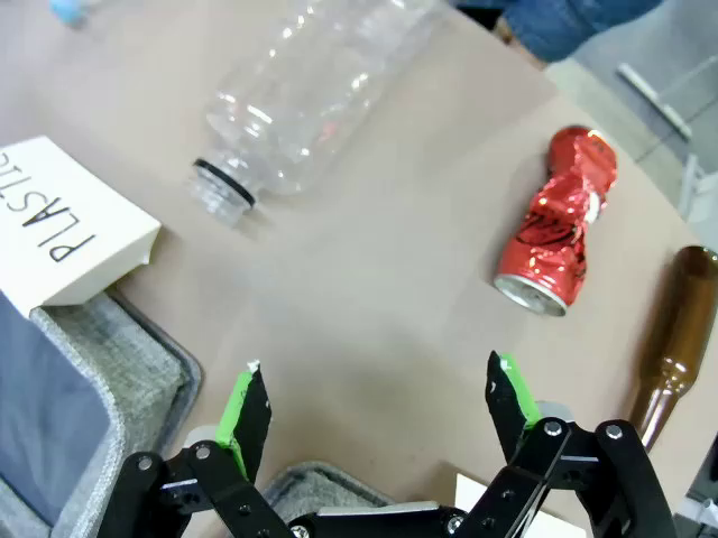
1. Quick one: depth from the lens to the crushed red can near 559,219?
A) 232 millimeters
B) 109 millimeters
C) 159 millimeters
A
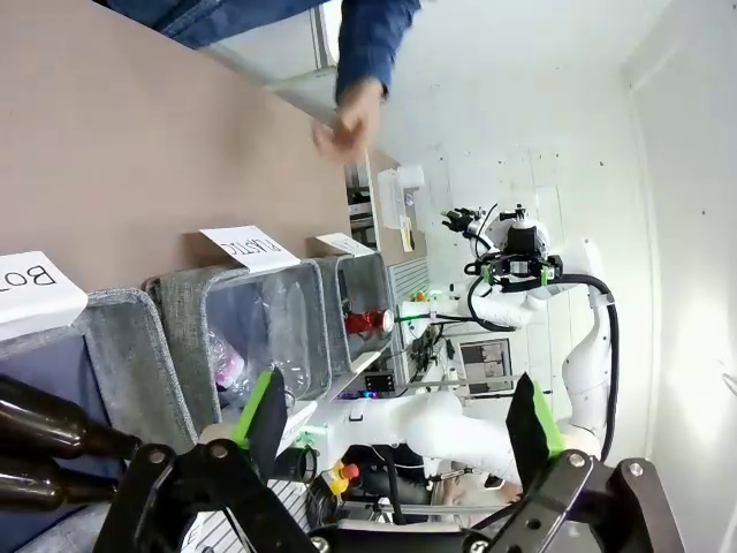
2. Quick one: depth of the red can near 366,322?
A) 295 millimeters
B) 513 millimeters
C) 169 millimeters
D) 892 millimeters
D
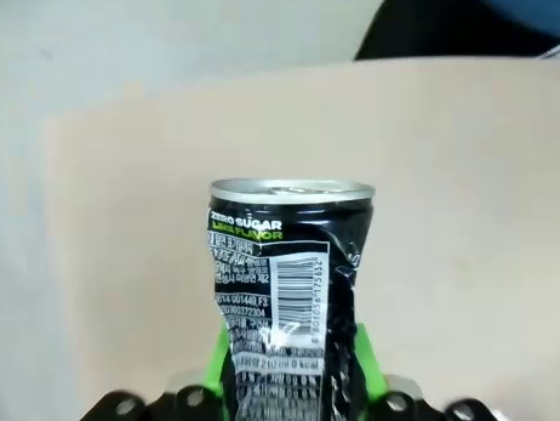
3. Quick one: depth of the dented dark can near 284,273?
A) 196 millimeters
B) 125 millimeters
B
